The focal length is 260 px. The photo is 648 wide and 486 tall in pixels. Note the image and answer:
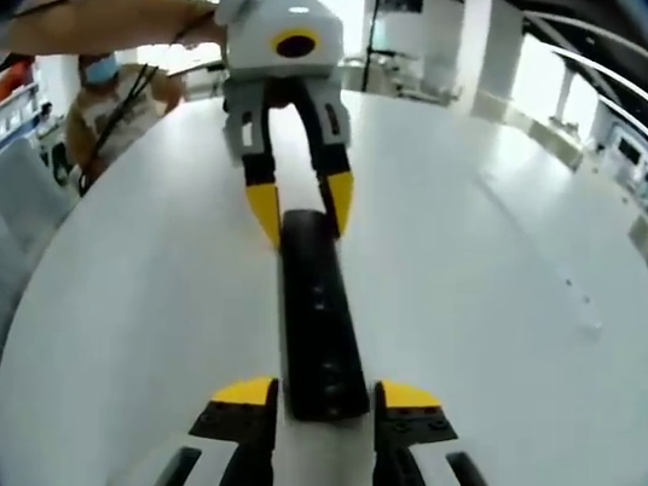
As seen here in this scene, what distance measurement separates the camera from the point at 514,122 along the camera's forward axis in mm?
2222

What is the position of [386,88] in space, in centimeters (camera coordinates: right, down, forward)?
(56.4, -141.1, 198.1)

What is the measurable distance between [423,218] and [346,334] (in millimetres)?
157

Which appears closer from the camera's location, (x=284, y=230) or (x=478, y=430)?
(x=478, y=430)

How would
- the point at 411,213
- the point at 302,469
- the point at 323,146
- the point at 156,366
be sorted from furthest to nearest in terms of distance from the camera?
the point at 411,213 > the point at 323,146 > the point at 156,366 > the point at 302,469

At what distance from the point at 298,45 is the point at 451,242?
0.658ft

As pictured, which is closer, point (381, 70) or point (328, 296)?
point (328, 296)

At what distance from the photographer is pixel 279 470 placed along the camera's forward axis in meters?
0.088

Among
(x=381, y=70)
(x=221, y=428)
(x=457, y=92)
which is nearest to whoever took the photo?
(x=221, y=428)

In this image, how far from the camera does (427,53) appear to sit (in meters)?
2.278

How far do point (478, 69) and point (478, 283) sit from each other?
3594 mm

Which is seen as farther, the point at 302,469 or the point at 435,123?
the point at 435,123

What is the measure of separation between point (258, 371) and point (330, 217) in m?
0.123

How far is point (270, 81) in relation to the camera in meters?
0.164

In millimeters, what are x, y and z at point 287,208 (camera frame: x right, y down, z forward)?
(-33, -31, 230)

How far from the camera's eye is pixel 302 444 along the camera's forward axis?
0.100 m

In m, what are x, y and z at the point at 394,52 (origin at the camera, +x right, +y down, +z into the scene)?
(0.497, -1.356, 1.393)

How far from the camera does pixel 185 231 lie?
8.01 inches

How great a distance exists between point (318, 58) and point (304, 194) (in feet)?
0.441

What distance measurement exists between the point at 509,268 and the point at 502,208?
114 millimetres

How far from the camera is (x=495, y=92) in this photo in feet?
7.891

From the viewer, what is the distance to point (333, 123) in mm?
178

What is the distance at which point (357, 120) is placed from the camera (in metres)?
0.439
